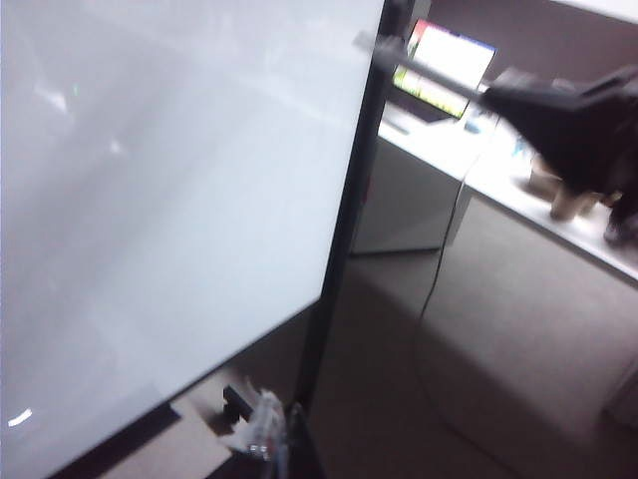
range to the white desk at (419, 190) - 190 cm
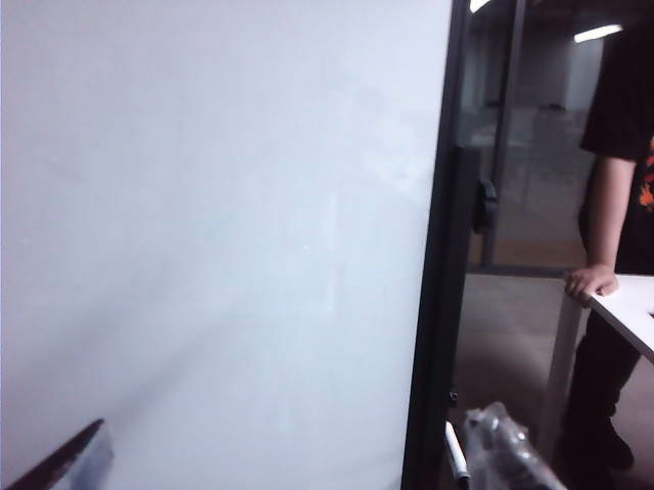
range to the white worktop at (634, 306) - 107 cm
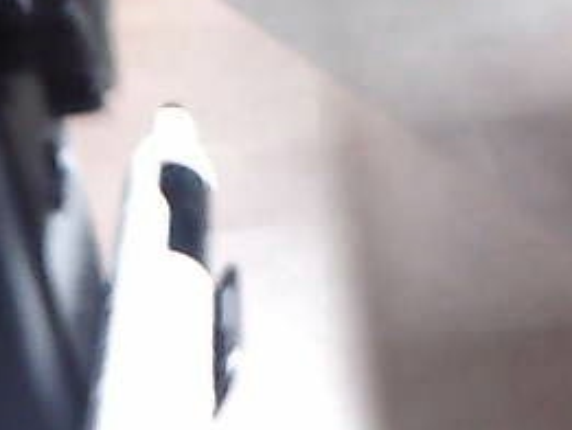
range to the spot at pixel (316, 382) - 134 cm
